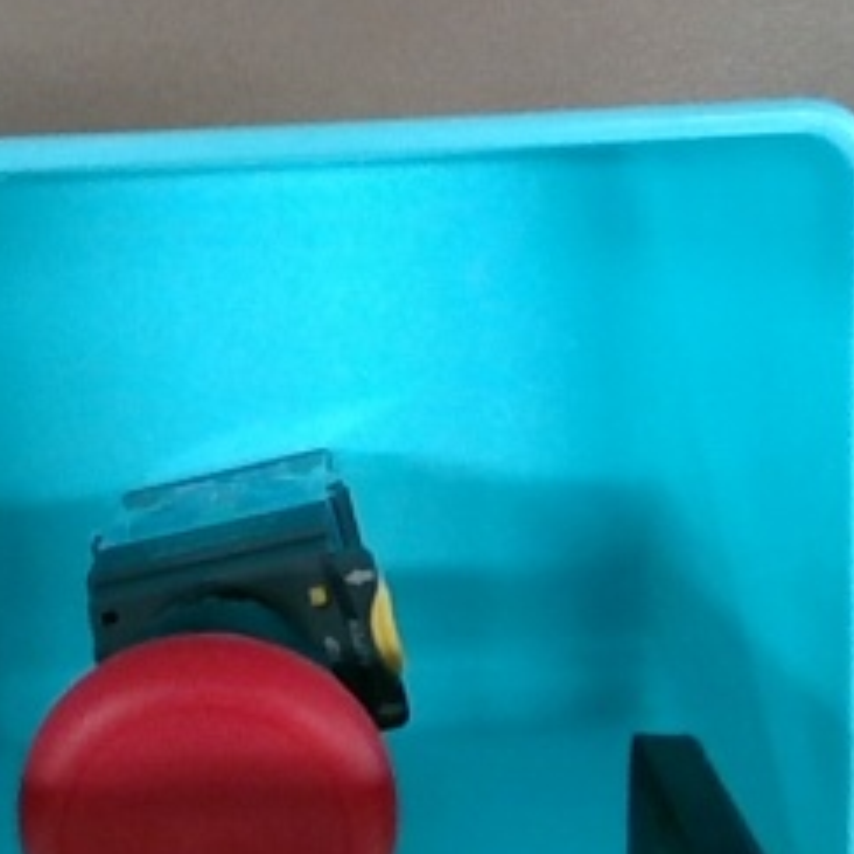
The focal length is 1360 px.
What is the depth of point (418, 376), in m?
0.208
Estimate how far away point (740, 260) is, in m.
0.165
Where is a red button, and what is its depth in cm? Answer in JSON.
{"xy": [208, 813], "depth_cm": 13.2}
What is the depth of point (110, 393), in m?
0.208
